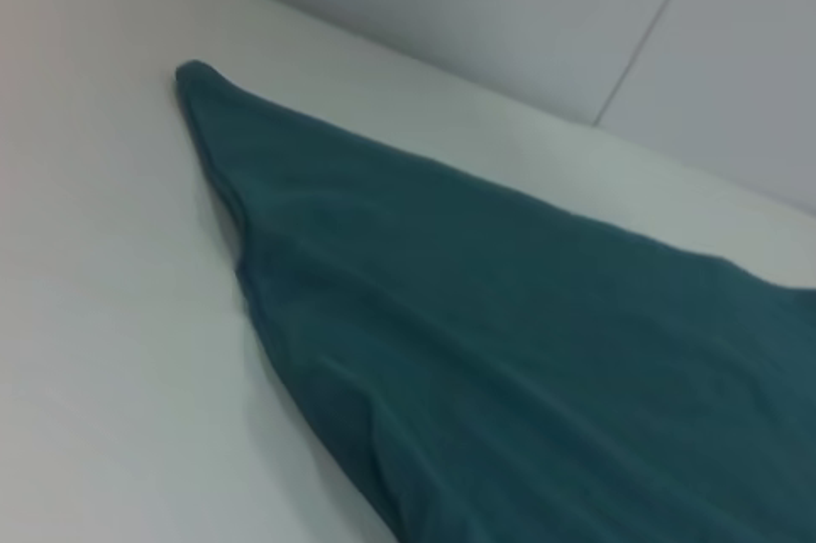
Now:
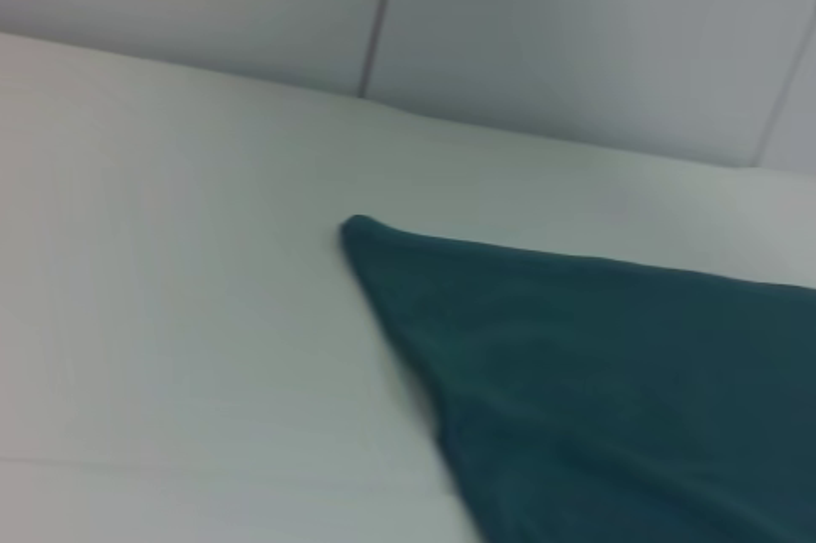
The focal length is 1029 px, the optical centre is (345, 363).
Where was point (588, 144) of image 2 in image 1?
[444, 71]
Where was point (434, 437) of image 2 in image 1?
[234, 263]
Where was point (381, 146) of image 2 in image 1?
[237, 19]
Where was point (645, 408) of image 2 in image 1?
[449, 285]
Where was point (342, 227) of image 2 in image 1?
[179, 70]
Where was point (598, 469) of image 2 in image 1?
[391, 321]
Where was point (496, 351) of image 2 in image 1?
[315, 208]
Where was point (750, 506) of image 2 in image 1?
[528, 378]
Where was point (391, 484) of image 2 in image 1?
[180, 291]
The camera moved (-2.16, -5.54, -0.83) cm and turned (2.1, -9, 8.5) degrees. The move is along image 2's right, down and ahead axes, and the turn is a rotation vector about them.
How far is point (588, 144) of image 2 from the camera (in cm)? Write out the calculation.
In image 1: (444, 71)
Lens distortion: small
Corrected for the turn = (444, 71) rotated by (-2.1, 9, -8.5) degrees = (566, 81)
Parallax in y = 81 − 144 = -63 px
Pixels from centre = 81 − 363 = -282 px
Depth = (focal length × move down − pixels from centre × move ahead) ÷ parallax = (1029 × (-5.54) − (-282) × (-0.83)) ÷ (-63) = (-5700.66 − 234.06) ÷ (-63) = -5934.72 ÷ (-63) = 94.2 cm
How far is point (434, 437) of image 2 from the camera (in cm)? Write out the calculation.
In image 1: (234, 263)
Lens distortion: small
Corrected for the turn = (234, 263) rotated by (-2.1, 9, -8.5) degrees = (385, 307)
Parallax in y = 307 − 437 = -130 px
Pixels from centre = 307 − 363 = -56 px
Depth = (focal length × move down − pixels from centre × move ahead) ÷ parallax = (1029 × (-5.54) − (-56) × (-0.83)) ÷ (-130) = (-5700.66 − 46.48) ÷ (-130) = -5747.14 ÷ (-130) = 44.2 cm
